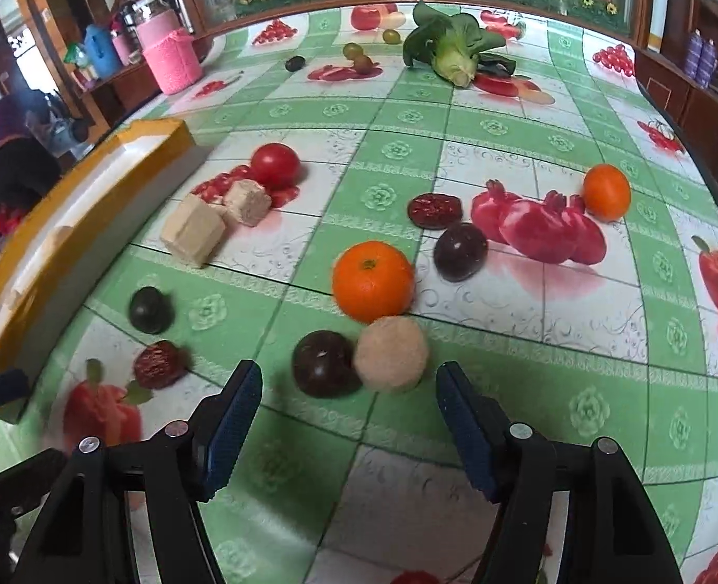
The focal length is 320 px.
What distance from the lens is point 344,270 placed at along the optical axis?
13.1cm

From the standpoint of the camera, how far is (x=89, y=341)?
154 millimetres

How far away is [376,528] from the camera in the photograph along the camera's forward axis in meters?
0.096

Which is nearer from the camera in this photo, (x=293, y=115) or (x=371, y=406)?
(x=371, y=406)

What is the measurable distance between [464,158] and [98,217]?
254mm

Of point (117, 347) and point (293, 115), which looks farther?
point (293, 115)

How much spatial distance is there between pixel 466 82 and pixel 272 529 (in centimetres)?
35.5

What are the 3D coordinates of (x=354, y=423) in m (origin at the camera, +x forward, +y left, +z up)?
(0.121, 0.002, -0.052)

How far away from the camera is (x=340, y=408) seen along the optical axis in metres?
0.125

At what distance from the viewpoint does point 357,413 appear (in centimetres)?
12.3

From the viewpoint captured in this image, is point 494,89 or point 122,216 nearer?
point 122,216

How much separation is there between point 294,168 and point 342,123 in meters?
0.080

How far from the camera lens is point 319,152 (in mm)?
215

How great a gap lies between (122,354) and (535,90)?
0.420 meters

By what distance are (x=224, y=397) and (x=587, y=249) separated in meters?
0.190

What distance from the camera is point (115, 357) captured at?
14.6cm

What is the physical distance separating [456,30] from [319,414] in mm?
352

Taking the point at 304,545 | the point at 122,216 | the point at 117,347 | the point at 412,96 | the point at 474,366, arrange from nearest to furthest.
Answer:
1. the point at 304,545
2. the point at 474,366
3. the point at 117,347
4. the point at 122,216
5. the point at 412,96

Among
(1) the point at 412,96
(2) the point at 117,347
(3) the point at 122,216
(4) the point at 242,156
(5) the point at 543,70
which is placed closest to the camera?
(2) the point at 117,347

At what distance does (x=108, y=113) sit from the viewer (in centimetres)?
134.7

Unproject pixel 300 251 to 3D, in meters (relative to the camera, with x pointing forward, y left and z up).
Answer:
(0.169, 0.031, 0.022)

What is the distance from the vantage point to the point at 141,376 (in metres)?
0.126

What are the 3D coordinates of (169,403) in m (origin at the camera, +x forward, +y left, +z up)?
(0.131, 0.092, -0.055)
